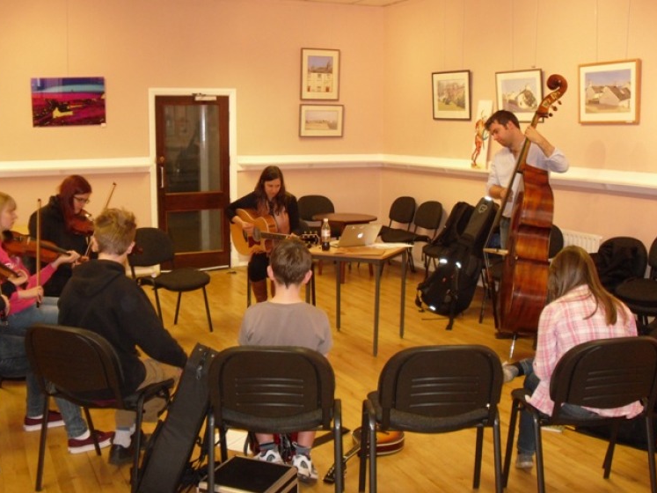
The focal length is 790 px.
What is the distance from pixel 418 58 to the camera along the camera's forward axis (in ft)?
29.1

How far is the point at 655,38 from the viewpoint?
606cm

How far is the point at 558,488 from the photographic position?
12.6ft

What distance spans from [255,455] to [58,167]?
4.93 meters

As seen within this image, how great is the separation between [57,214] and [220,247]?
12.2 ft

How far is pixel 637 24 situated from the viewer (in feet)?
20.3

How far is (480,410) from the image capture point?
3.23 meters

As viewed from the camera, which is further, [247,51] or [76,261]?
[247,51]

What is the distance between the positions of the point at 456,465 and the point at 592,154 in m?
3.59

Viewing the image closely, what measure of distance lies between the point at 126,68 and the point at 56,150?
1.10m

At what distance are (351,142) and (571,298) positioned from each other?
6320 mm

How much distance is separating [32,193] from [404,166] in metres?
4.12

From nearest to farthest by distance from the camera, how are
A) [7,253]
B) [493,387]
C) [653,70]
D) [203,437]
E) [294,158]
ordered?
[493,387], [203,437], [7,253], [653,70], [294,158]

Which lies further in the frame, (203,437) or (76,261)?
(76,261)

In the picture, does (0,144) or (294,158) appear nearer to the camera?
(0,144)

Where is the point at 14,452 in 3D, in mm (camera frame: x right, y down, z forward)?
(-1665, 1089, 4169)

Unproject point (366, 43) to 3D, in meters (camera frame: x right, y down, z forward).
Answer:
(0.45, -2.41, 9.43)

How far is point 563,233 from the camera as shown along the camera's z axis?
6909 millimetres

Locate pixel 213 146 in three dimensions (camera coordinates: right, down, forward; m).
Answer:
(-1.29, -1.11, 8.81)

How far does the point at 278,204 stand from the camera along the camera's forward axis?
20.6ft

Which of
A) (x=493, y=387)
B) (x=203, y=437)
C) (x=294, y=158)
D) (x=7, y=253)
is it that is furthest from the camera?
(x=294, y=158)

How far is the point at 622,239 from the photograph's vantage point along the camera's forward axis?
6.23m

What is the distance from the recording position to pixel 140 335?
11.6ft
